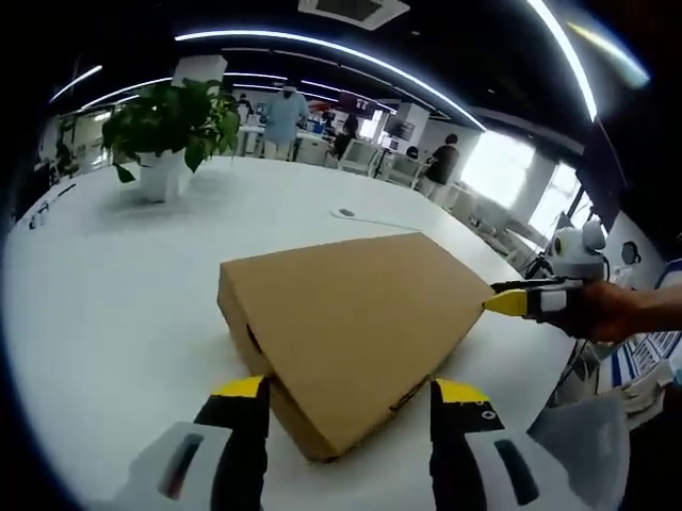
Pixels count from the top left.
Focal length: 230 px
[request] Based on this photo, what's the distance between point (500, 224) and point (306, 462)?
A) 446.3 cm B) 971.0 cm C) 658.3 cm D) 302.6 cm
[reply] A
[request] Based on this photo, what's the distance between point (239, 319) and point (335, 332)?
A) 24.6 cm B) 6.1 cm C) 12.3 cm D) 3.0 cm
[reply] B
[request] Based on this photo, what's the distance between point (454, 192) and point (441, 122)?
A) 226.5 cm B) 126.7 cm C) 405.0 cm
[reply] A
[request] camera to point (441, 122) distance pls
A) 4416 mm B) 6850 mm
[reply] A
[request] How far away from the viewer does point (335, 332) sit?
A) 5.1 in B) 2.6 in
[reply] A
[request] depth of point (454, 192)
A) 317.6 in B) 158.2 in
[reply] B
